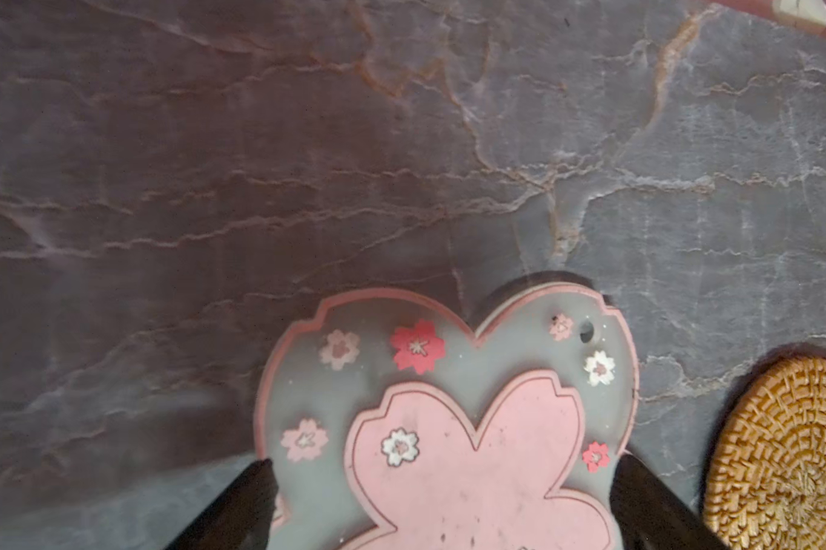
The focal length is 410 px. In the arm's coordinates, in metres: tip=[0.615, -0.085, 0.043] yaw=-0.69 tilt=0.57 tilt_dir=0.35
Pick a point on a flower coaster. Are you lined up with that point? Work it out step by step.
Flower coaster: at (442, 438)
Spot straight below the gripper: (412, 436)
Gap right in the picture ≈ 0.009 m
Gap up in the picture ≈ -0.002 m
Picture right, in the arm's axes = (cos(yaw), sin(yaw)) = (cos(-0.69), sin(-0.69)) = (0.771, -0.637)
Picture up, in the arm's axes = (-sin(yaw), cos(yaw)) = (0.637, 0.771)
Move = gap right × picture right + gap up × picture up = 0.009 × (0.771, -0.637) + (-0.002) × (0.637, 0.771) = (0.006, -0.007) m
Goal = tip + move = (0.615, -0.085) + (0.006, -0.007) = (0.621, -0.092) m
Distance to move = √(0.006² + (-0.007)²) = 0.009 m
Lined up (within 0.02 m)? 0.009 < 0.02, so yes
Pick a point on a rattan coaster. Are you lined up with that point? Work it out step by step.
Rattan coaster: at (797, 483)
Spot straight below the gripper: (412, 436)
Gap right in the picture ≈ 0.163 m
Gap up in the picture ≈ -0.038 m
Picture right, in the arm's axes = (cos(yaw), sin(yaw)) = (cos(-0.69), sin(-0.69)) = (0.771, -0.637)
Picture up, in the arm's axes = (-sin(yaw), cos(yaw)) = (0.637, 0.771)
Move = gap right × picture right + gap up × picture up = 0.163 × (0.771, -0.637) + (-0.038) × (0.637, 0.771) = (0.101, -0.133) m
Goal = tip + move = (0.615, -0.085) + (0.101, -0.133) = (0.716, -0.218) m
Distance to move = √(0.101² + (-0.133)²) = 0.167 m
Lined up (within 0.02 m)? 0.167 ≥ 0.02, so no
